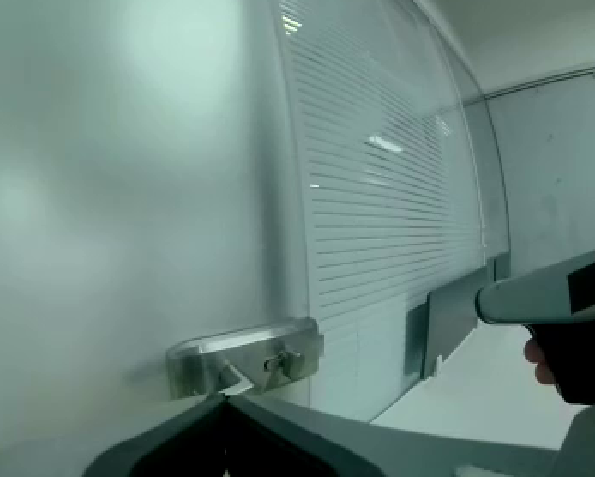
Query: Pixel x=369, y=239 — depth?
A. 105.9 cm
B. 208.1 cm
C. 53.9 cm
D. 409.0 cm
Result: C. 53.9 cm
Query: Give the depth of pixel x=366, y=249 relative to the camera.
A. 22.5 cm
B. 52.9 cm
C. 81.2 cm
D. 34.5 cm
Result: B. 52.9 cm
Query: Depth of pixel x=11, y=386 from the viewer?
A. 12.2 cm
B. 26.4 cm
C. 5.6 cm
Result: A. 12.2 cm
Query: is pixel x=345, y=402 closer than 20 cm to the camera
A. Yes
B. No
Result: B. No
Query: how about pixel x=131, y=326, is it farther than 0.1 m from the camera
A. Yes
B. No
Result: A. Yes
